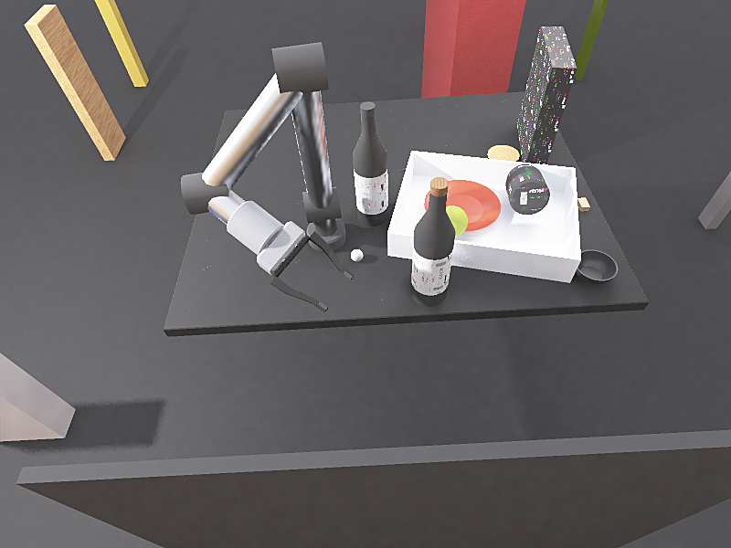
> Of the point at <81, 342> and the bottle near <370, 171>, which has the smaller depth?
The bottle near <370, 171>.
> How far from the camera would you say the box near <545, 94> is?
105.7cm.
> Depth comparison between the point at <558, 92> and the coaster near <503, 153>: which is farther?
The coaster near <503, 153>.
